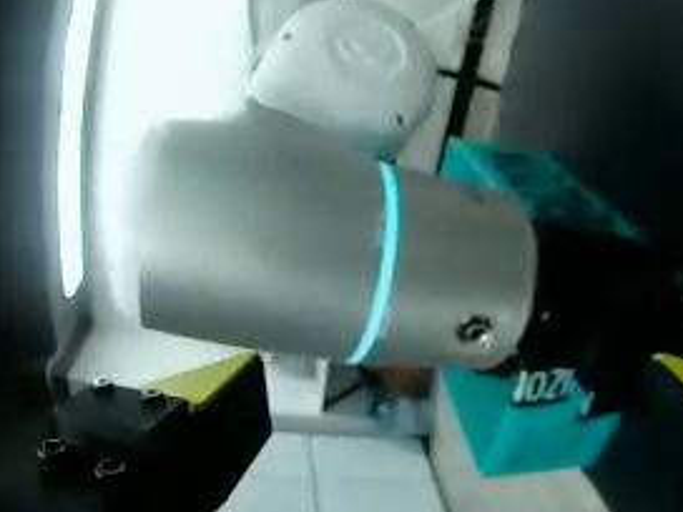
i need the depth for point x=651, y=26 about 0.516 m
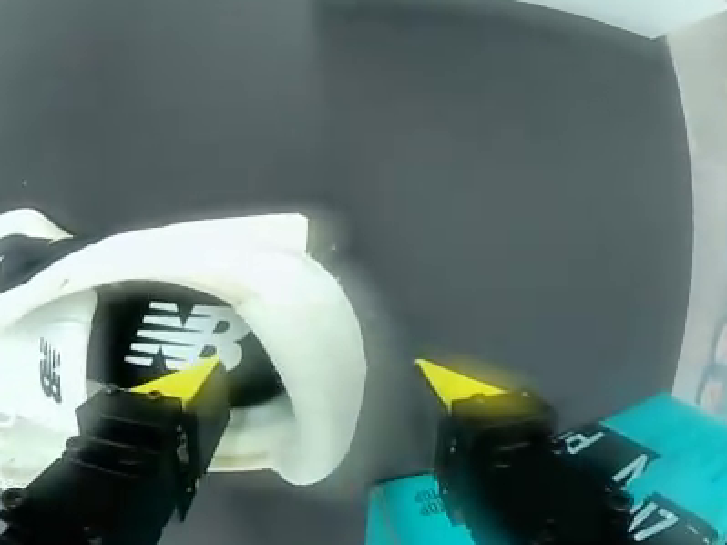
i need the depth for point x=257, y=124 about 0.172 m
